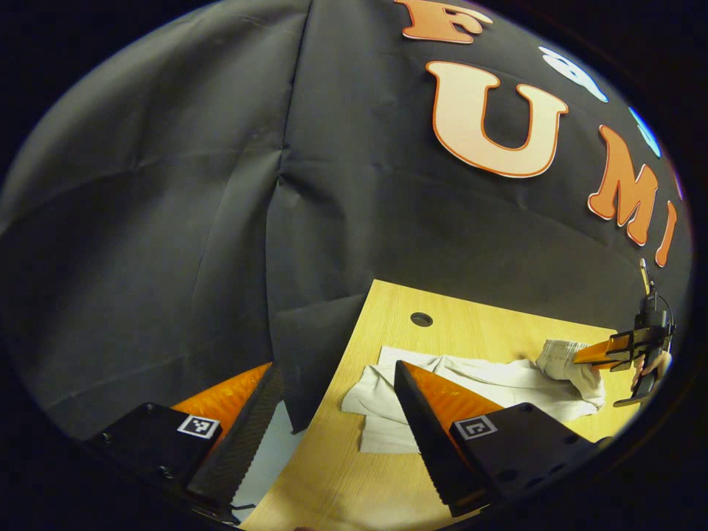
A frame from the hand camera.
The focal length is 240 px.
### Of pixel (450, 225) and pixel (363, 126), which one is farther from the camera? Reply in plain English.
In this photo, of pixel (363, 126) and pixel (450, 225), the more distant one is pixel (450, 225).

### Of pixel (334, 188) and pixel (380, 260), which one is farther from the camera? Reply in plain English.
In this photo, of pixel (380, 260) and pixel (334, 188), the more distant one is pixel (380, 260).

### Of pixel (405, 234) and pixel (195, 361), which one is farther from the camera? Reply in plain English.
In this photo, of pixel (195, 361) and pixel (405, 234), the more distant one is pixel (405, 234).

